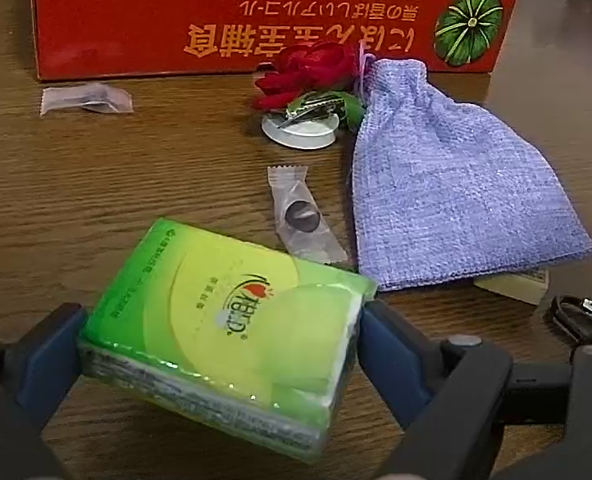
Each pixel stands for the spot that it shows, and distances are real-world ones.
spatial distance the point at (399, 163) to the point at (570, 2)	60.1 cm
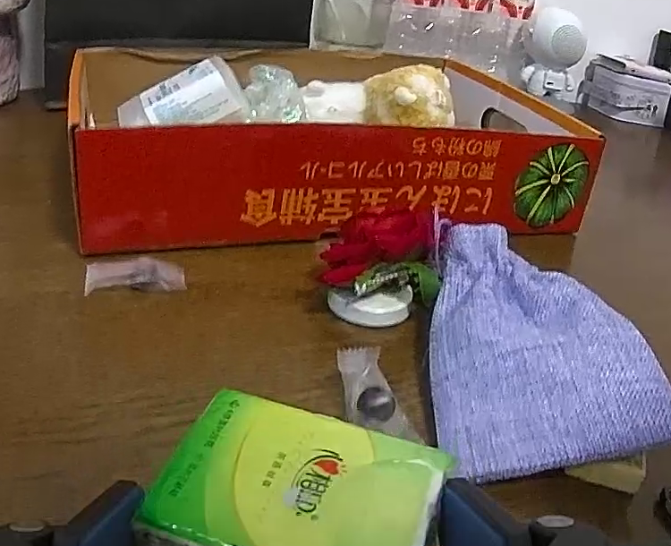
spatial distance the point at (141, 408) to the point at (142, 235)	12.4 cm
